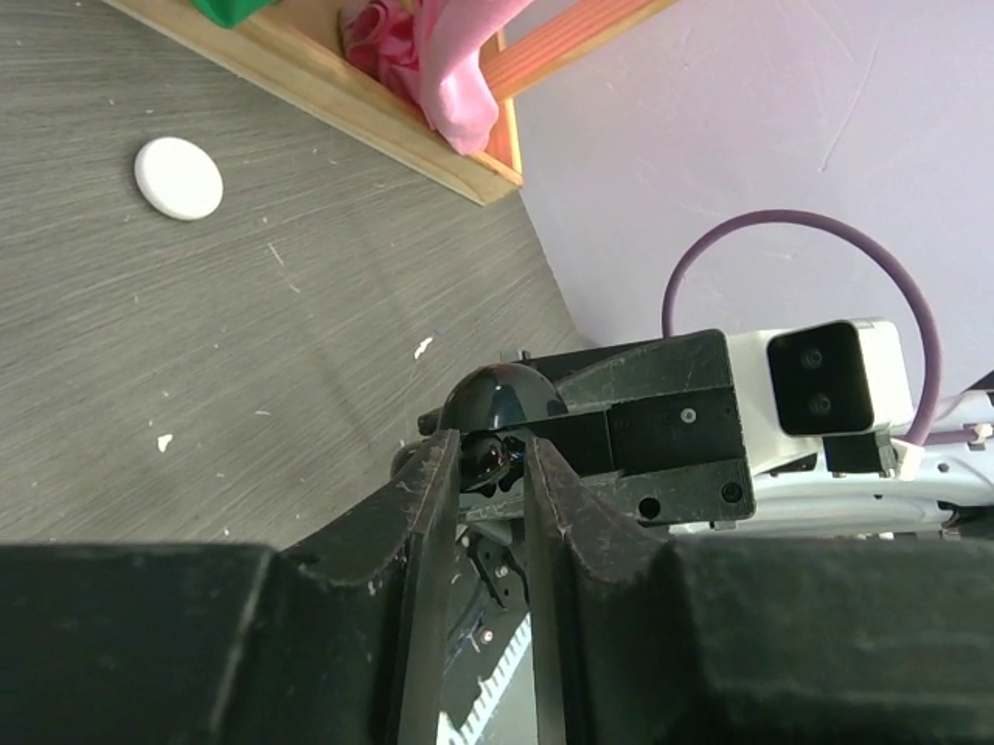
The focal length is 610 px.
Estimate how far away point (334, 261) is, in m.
0.467
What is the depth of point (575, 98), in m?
0.695
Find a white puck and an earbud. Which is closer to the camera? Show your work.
White puck: pixel (179, 174), depth ≈ 35.8 cm
Earbud: pixel (493, 453), depth ≈ 16.3 cm
Compare the depths: 16.3 < 35.8
Closer: earbud
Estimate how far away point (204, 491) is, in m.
0.347
